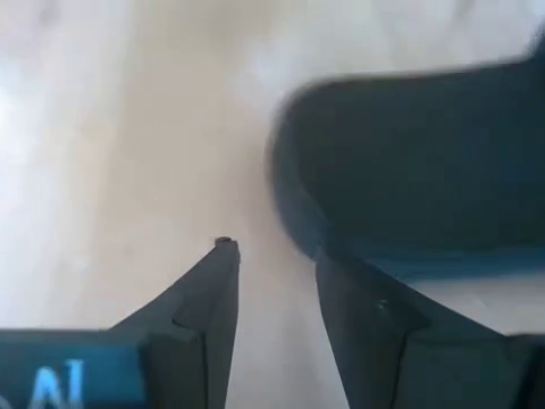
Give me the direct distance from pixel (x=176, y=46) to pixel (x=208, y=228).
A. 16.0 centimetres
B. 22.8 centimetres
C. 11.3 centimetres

C

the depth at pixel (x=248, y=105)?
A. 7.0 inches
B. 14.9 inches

A

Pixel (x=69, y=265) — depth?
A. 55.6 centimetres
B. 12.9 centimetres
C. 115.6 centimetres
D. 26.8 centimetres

B

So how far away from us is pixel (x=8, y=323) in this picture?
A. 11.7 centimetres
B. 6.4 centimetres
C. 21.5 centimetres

A

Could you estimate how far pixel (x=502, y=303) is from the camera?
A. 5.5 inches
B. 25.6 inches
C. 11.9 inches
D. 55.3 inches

A

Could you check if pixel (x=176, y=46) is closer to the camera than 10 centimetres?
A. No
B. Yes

A

